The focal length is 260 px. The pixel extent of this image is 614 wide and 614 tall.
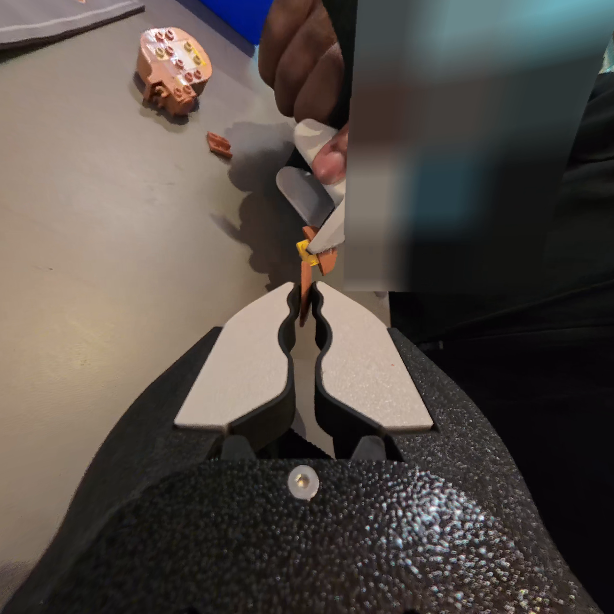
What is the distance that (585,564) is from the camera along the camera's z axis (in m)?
0.167

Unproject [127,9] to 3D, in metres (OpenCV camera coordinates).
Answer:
(-0.126, -0.209, 0.181)

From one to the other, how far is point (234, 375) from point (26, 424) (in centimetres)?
7.7

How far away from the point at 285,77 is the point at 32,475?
0.215 meters

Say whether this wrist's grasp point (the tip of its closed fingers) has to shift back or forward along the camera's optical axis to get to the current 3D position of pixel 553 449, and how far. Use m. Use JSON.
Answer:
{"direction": "forward", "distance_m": 0.037}

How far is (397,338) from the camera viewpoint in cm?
9.0

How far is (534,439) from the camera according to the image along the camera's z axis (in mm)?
188

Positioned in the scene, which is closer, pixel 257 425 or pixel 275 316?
pixel 257 425

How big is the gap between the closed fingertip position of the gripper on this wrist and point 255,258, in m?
0.057

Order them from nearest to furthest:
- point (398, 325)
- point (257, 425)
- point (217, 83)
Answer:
point (257, 425)
point (217, 83)
point (398, 325)

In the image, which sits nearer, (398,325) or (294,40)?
(294,40)

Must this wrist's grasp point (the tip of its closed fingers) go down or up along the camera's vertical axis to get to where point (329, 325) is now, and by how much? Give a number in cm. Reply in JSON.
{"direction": "down", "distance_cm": 1.8}

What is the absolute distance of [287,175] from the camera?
178mm

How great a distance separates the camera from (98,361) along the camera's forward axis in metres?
0.105

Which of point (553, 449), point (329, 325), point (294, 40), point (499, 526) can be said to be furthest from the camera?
point (553, 449)

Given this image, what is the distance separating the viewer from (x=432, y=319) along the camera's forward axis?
26.5 cm

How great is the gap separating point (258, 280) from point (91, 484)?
135 mm

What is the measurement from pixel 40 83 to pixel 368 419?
0.214 metres

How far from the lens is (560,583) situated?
4.1cm

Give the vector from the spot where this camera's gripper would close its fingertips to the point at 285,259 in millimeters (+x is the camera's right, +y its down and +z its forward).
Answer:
(-16, -26, 58)

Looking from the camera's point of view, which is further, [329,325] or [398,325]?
[398,325]

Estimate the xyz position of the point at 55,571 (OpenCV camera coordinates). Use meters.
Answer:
(-0.040, 0.043, 0.041)

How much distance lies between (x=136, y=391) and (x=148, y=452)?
6.5cm

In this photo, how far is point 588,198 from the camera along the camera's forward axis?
0.222 metres

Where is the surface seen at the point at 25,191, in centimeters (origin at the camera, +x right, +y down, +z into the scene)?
(-12.0, -4.9, 10.9)

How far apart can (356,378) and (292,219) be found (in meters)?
0.181

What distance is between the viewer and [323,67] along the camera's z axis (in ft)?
0.440
